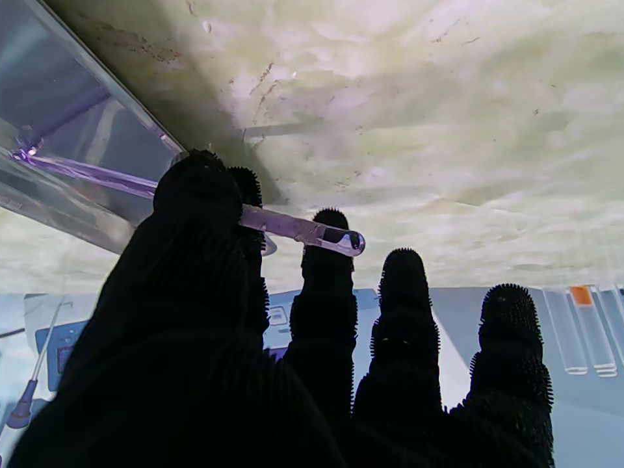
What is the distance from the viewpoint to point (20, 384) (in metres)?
0.56

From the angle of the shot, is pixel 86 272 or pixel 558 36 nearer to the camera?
pixel 558 36

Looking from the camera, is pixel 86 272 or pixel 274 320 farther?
pixel 274 320

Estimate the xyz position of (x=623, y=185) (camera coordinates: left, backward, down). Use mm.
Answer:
(-160, -181, -25)

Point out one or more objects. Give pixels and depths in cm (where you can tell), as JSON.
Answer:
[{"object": "metal tray", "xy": [14, 195], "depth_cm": 16.3}, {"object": "desk", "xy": [450, 117], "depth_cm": 13.7}, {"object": "glass rod", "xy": [295, 228]}]

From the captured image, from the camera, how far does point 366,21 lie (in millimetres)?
101

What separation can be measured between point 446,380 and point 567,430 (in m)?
0.15

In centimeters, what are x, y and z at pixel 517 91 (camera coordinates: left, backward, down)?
(-7.2, -12.4, -5.0)

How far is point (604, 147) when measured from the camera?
0.15 m

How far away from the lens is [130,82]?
12.3 cm

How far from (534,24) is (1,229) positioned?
1.218 ft

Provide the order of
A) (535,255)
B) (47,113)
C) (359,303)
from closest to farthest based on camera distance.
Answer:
1. (47,113)
2. (535,255)
3. (359,303)

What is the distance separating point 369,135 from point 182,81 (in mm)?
74

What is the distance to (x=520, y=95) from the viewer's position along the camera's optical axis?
12.6 centimetres

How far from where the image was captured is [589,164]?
16.4 cm

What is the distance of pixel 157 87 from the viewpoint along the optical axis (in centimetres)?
12.5

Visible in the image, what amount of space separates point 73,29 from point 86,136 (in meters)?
0.05

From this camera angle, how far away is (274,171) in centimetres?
17.6
